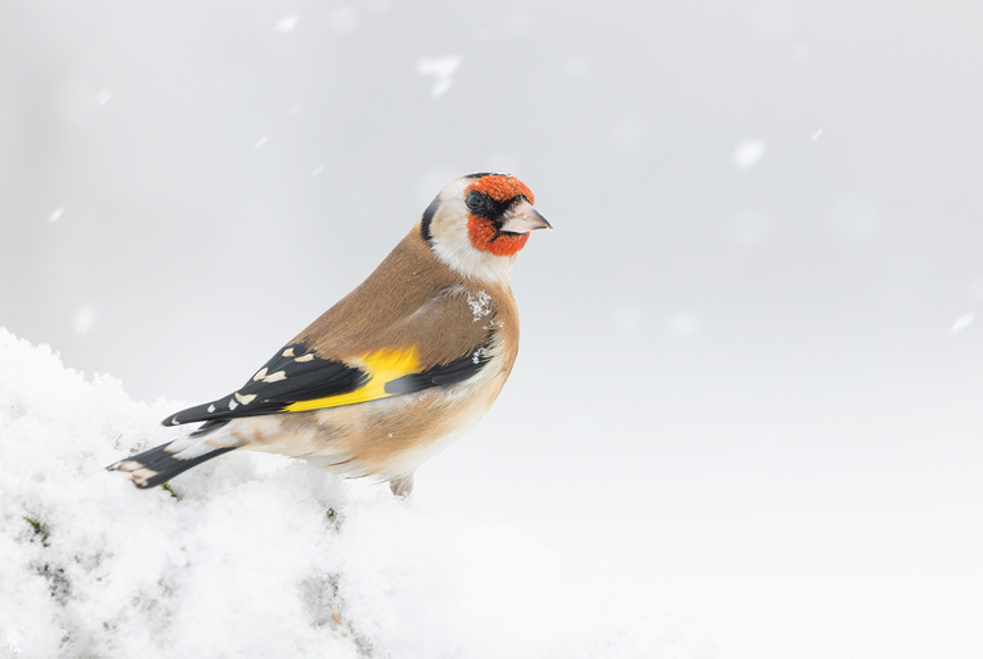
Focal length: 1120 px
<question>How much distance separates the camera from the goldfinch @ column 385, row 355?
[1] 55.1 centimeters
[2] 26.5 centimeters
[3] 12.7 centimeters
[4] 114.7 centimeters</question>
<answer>[2]</answer>
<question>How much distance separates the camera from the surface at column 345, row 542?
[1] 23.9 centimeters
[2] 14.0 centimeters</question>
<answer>[1]</answer>
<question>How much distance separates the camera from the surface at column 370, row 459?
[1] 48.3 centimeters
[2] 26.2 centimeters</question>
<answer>[2]</answer>
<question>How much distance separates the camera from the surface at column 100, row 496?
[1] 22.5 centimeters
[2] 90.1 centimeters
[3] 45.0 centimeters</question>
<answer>[1]</answer>
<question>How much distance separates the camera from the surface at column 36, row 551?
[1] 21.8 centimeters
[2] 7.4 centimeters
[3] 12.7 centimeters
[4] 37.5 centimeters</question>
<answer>[1]</answer>
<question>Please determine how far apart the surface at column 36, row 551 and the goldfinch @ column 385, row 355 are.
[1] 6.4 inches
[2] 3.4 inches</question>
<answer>[2]</answer>
